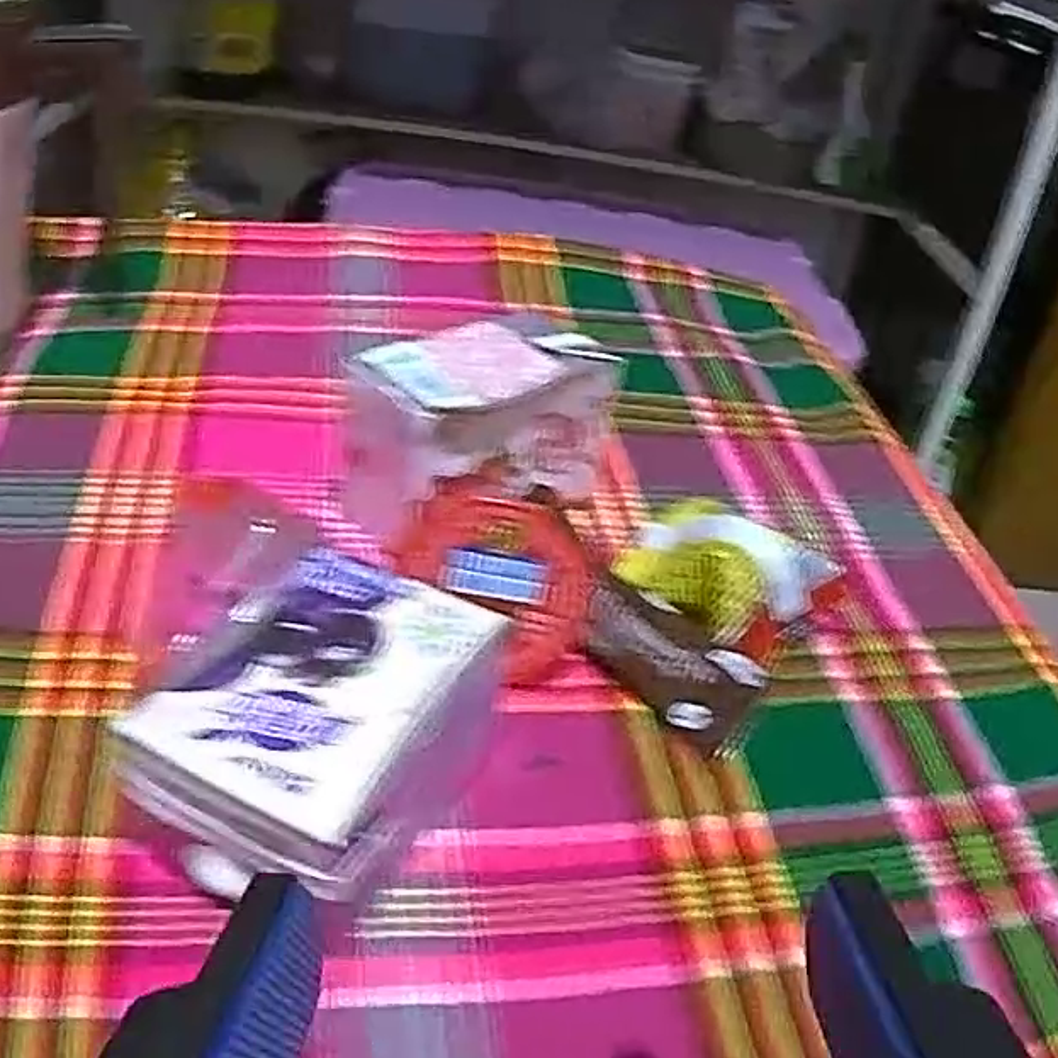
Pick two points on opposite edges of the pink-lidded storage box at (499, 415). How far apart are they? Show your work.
Physical size ~ 8.0 cm
Edge pixels: (346, 448), (615, 391)
Apparent size = sqrt((615 - 346)**2 + (448 - 391)**2) = 275 px
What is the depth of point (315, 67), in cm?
108.1
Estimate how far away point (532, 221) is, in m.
1.06
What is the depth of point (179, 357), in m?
0.35
